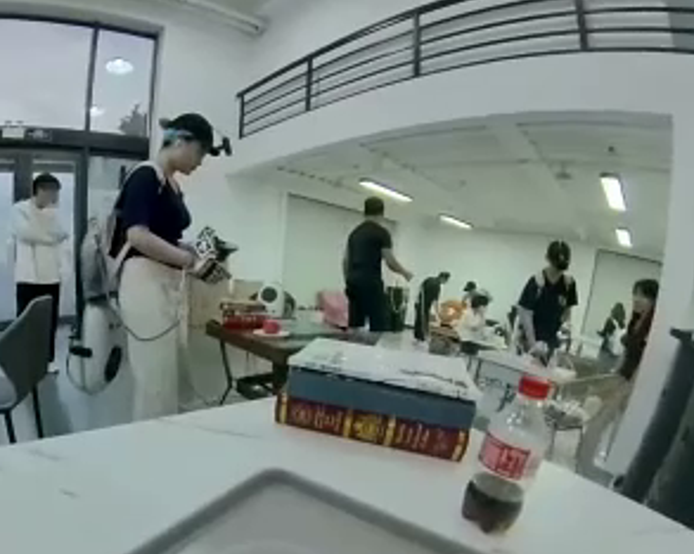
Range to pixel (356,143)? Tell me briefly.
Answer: That's 13.4 feet.
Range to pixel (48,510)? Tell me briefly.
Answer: That's 0.6 feet.
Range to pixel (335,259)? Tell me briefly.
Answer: That's 22.1 feet.
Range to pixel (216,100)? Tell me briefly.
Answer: That's 17.5 feet.
